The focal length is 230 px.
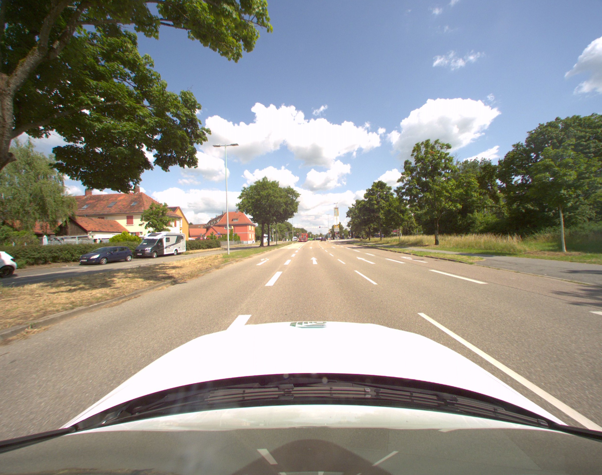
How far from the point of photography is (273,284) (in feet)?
24.1

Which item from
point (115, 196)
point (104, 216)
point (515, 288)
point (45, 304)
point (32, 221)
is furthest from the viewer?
point (115, 196)

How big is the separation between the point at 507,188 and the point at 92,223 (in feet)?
186

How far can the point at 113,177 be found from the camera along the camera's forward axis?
875 centimetres

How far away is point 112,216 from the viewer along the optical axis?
36.6m

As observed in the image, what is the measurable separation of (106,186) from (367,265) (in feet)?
39.5

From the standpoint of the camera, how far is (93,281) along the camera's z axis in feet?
24.5

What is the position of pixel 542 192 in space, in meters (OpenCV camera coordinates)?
(14.86, -2.68, 14.10)

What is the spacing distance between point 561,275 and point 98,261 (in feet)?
93.1

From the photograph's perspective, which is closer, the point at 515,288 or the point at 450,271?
the point at 515,288

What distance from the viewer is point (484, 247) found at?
61.7ft

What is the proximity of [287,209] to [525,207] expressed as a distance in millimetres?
30260

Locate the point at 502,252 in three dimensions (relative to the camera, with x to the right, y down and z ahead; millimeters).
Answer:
(13668, 1135, 15587)

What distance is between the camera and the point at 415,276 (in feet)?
28.3

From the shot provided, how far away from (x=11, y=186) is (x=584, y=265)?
46.2 meters

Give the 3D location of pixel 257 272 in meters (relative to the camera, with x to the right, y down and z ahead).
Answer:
(-2.17, 1.62, 10.22)

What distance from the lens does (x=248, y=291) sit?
6.53 metres

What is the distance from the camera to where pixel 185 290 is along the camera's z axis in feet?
22.0

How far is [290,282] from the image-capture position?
7648mm

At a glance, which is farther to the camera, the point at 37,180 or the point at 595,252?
the point at 37,180

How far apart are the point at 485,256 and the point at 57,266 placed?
1212 inches

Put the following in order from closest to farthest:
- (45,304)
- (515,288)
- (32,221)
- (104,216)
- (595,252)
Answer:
1. (45,304)
2. (515,288)
3. (595,252)
4. (32,221)
5. (104,216)

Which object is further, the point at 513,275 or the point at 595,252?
the point at 595,252
